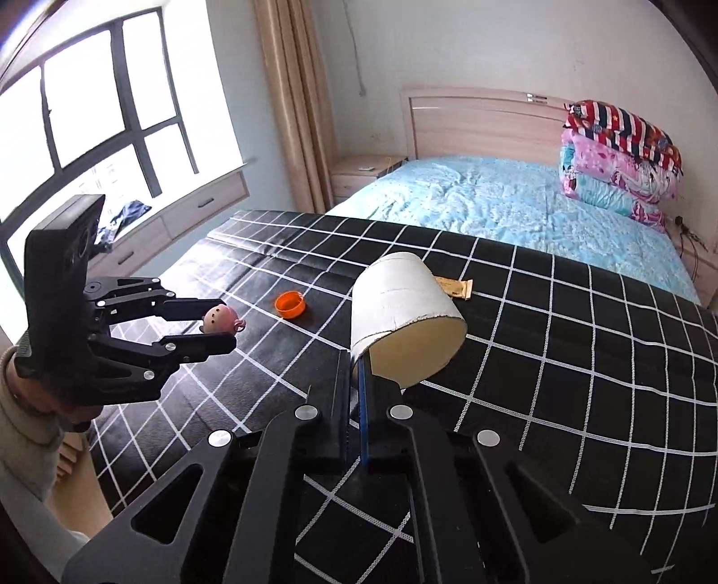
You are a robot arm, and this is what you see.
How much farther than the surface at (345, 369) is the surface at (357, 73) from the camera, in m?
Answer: 1.396 m
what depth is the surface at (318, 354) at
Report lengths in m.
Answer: 0.230 m
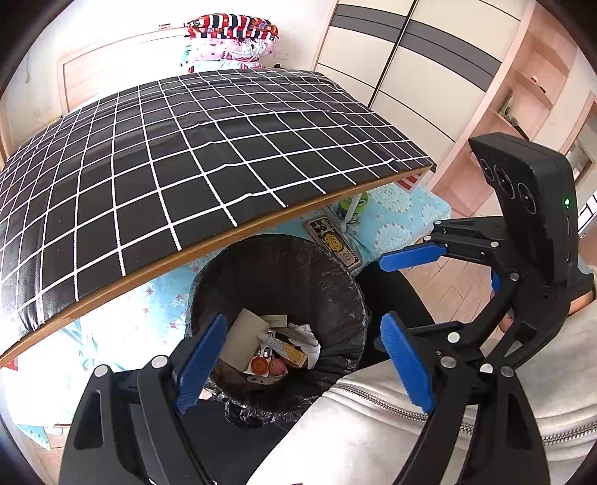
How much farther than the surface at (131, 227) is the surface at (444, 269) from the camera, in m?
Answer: 1.176 m
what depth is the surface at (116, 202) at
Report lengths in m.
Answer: 0.155 m
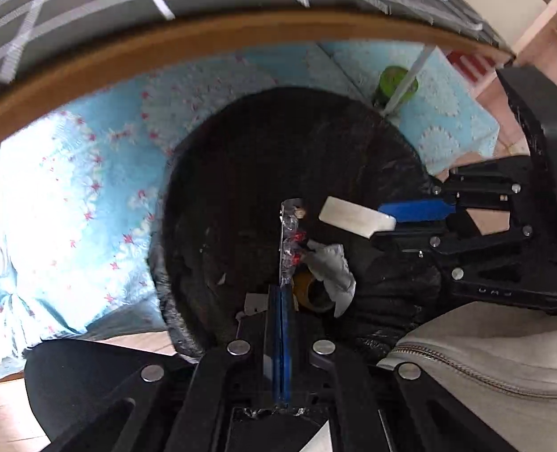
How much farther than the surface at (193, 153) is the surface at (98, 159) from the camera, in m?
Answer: 0.126 m
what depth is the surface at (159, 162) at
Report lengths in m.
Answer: 0.309 m
